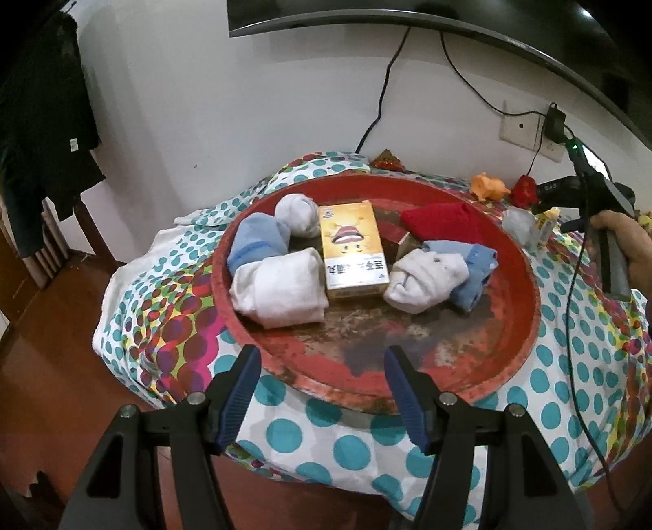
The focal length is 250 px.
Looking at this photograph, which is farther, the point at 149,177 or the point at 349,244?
the point at 149,177

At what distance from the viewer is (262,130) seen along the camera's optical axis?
18.77 inches

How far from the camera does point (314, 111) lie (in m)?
0.42

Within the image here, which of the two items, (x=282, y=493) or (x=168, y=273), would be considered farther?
(x=282, y=493)

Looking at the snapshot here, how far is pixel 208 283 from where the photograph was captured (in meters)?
0.24

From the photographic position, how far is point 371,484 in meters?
0.11

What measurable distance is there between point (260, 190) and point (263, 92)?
0.747 ft

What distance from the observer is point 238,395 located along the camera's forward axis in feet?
0.27

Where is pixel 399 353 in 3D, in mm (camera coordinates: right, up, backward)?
(34, -32, -104)

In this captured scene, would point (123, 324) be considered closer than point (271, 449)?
No

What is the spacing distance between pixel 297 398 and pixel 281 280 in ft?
0.27

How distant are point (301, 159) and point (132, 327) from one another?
17.19 inches

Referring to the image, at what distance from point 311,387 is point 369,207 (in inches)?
6.52

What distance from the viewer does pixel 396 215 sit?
32.2 centimetres

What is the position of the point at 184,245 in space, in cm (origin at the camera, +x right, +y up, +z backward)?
(-34.0, 9.0, -55.0)

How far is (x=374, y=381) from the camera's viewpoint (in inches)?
6.51

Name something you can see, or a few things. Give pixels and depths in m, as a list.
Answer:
- red tray (526,326): 0.154 m

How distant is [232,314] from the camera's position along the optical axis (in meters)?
0.17
